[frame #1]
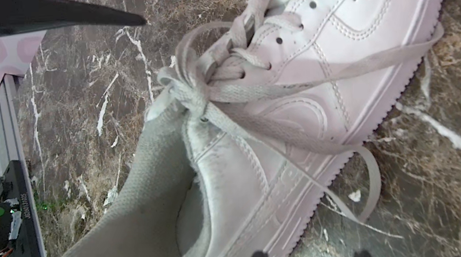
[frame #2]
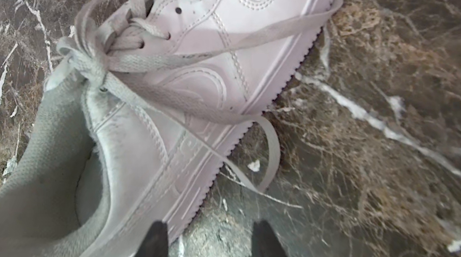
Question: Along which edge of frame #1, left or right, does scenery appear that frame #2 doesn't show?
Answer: left

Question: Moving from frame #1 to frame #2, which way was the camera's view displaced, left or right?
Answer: right

